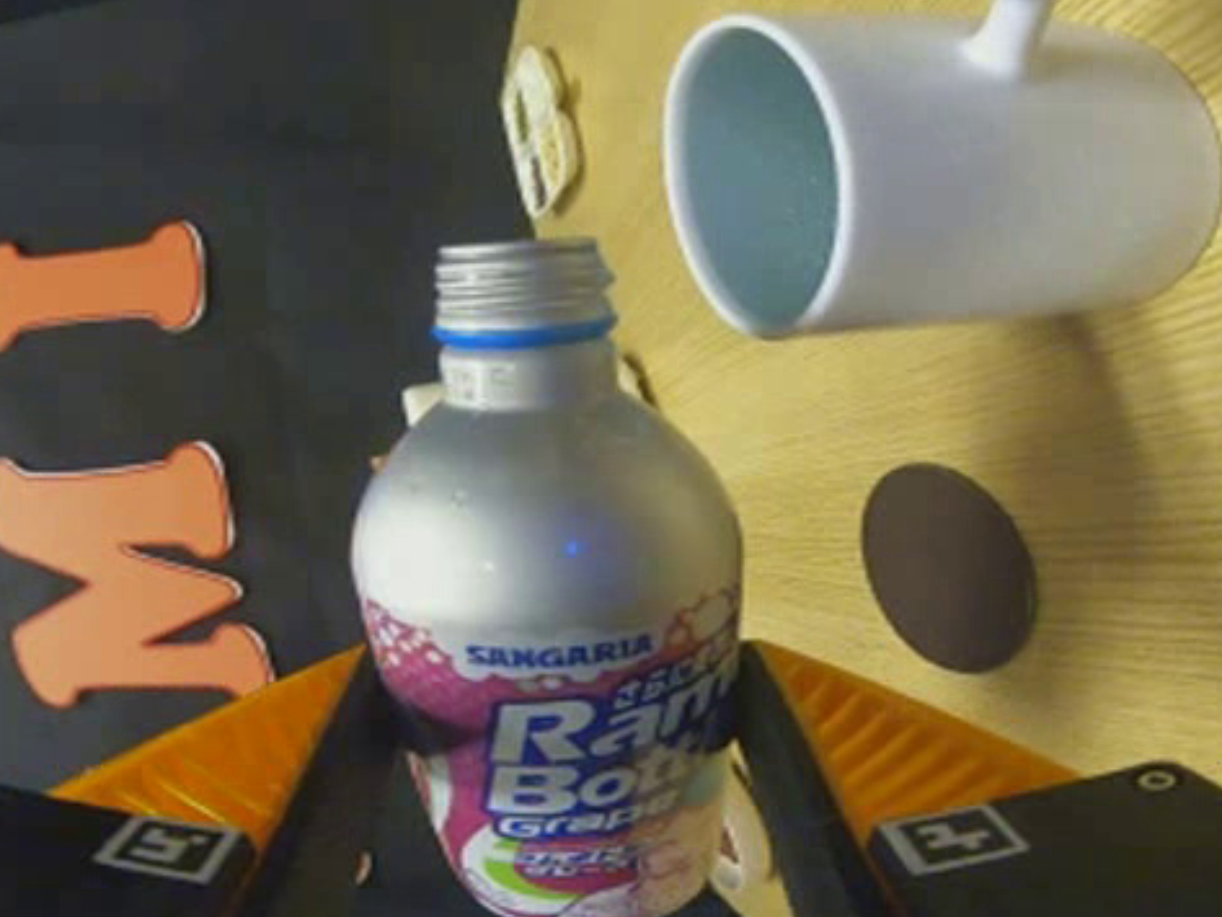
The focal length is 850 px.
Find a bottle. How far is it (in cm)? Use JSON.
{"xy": [543, 520], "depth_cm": 10.6}
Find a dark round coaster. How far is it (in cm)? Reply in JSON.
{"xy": [944, 554], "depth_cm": 23.4}
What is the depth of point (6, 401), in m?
0.753
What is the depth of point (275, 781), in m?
0.094
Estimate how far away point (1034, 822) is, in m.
0.065
